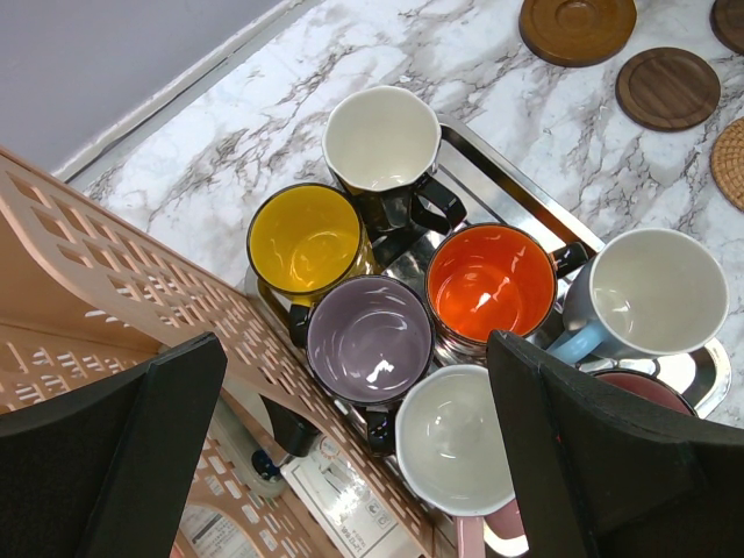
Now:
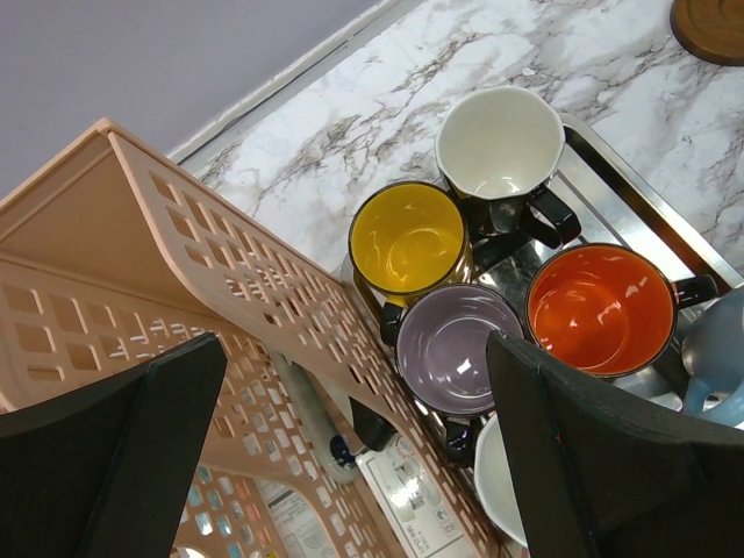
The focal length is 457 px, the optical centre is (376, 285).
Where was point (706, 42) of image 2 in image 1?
[549, 48]
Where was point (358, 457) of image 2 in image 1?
[283, 467]
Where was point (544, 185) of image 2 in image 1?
[428, 174]
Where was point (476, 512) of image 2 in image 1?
[405, 498]
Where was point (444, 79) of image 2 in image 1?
[327, 90]
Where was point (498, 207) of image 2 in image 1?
[391, 204]
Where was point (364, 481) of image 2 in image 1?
[292, 492]
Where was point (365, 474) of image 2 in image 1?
[292, 484]
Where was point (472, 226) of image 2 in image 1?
[369, 224]
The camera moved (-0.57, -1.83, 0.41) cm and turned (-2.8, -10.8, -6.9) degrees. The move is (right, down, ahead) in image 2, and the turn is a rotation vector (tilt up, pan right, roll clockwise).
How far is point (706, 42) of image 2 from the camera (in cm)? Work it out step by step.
In image 1: (549, 48)
Lens distortion: small
Without the rotation = (549, 48) rotated by (2.8, 10.8, 6.9) degrees = (697, 23)
Shift in y = 23 - 42 = -19 px
Pixels from centre = 23 - 285 = -262 px
Depth = (focal length × move down - pixels from centre × move ahead) / shift = (457 × (-1.83) - (-262) × 0.41) / (-19) = (-836.31 - (-107.42)) / (-19) = -728.89 / (-19) = 38.4 cm
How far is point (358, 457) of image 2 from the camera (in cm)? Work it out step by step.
In image 1: (283, 467)
Lens distortion: small
Without the rotation = (283, 467) rotated by (2.8, 10.8, 6.9) degrees = (352, 431)
Shift in y = 431 - 457 = -26 px
Pixels from centre = 431 - 285 = 146 px
Depth = (focal length × move down - pixels from centre × move ahead) / shift = (457 × (-1.83) - 146 × 0.41) / (-26) = (-836.31 - 59.86) / (-26) = -896.17 / (-26) = 34.5 cm
